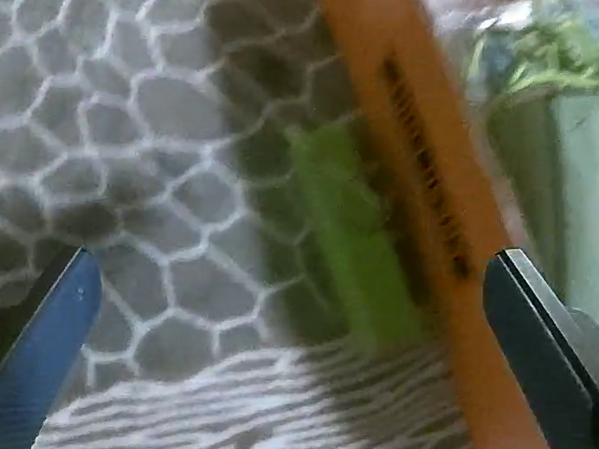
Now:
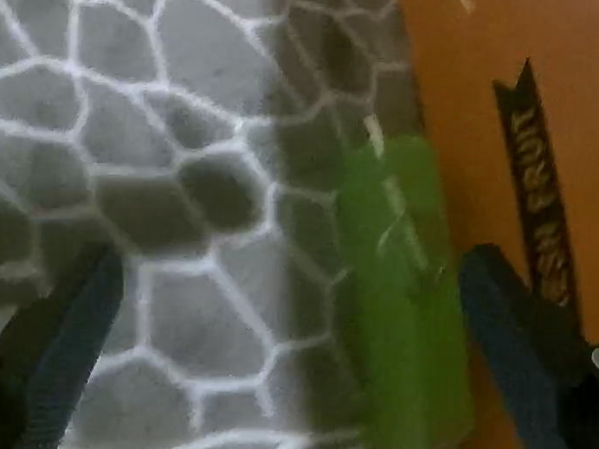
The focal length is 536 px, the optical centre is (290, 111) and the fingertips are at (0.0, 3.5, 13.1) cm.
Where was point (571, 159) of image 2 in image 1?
[431, 114]
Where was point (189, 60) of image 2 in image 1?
[162, 118]
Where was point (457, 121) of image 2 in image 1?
[371, 91]
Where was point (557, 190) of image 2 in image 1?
[426, 140]
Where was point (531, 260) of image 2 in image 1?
[425, 194]
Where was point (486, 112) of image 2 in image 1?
[380, 84]
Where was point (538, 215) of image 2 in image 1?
[422, 159]
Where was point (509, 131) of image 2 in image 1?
[394, 97]
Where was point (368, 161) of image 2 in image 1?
[307, 146]
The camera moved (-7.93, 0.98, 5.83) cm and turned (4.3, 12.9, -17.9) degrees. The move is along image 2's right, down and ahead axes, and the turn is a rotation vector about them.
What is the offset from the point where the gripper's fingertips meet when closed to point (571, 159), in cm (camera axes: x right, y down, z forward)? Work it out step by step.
In image 1: (431, 114)
Lens distortion: too large to triangulate
Estimated depth ≈ 13.8 cm
Right of the camera ≈ 8.1 cm
Down from the camera ≈ 1.4 cm
From the fingertips = (right, down, depth) - fingertips = (8.1, 1.4, 13.8) - (0.0, 3.5, 13.1) = (8.1, -2.1, 0.7) cm
Is that point where the fingertips would close? no
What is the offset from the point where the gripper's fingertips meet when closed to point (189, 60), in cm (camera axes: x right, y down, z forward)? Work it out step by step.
In image 1: (162, 118)
Lens distortion: small
With the camera's turn undone = (162, 118) rotated by (-4.3, -12.9, 17.9) degrees = (25, 97)
Disparity in x = 25 - 189 = -164 px
Pixels from centre = 25 - 290 = -265 px
Depth = (focal length · move right - pixels from centre · move ahead) / disparity = (536 · (-7.93) - (-265) · 5.83) / (-164) = (-4250.48 - (-1544.95)) / (-164) = -2705.53 / (-164) = 16.5 cm
Right of the camera = (x - centre x) · depth / focal length = (189 - 290) · 16.5 / 536 = -3.1 cm
Down from the camera = (y - centre y) · depth / focal length = (60 - 111) · 16.5 / 536 = -1.6 cm
From the fingertips = (right, down, depth) - fingertips = (-3.1, -1.6, 16.5) - (0.0, 3.5, 13.1) = (-3.1, -5.1, 3.4) cm
Is that point where the fingertips would close? no
